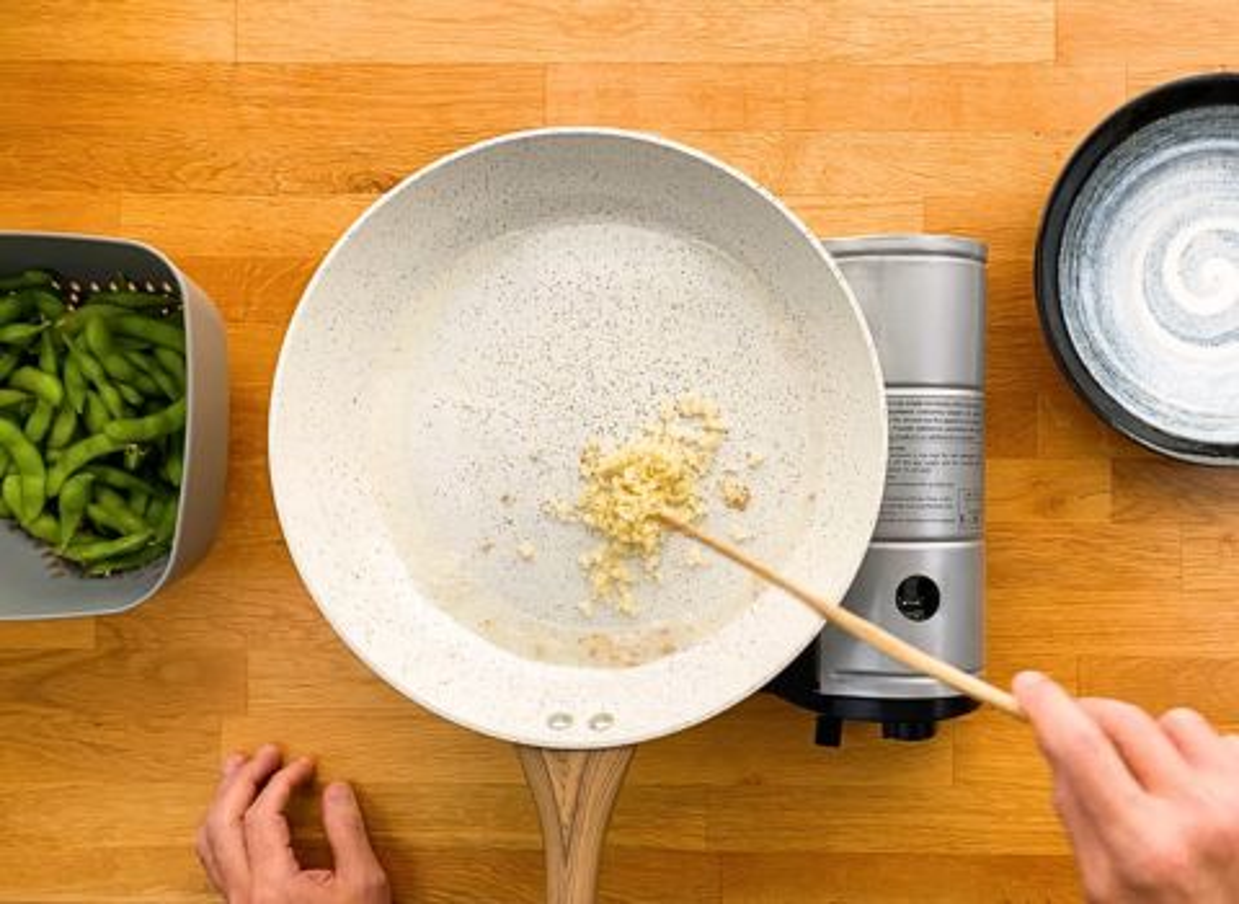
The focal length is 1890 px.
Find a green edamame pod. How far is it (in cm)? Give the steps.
Pixel: (135, 300)
Edges: (89, 298), (179, 303)
Apparent size = sqrt((179 - 89)^2 + (303 - 298)^2) = 90 px
Actual size ≈ 4.5 cm
Depth = focal length * actual size / apparent size = 1890 * 4.5 / 90 = 94.5 cm
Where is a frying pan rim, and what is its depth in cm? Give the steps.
Pixel: (785, 603)
Edges: (548, 127), (625, 742)
Apparent size = sqrt((625 - 548)^2 + (742 - 127)^2) = 620 px
Actual size ≈ 28.2 cm
Depth = focal length * actual size / apparent size = 1890 * 28.2 / 620 = 86.0 cm
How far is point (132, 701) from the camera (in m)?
0.967
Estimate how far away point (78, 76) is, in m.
0.965
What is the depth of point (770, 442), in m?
0.898
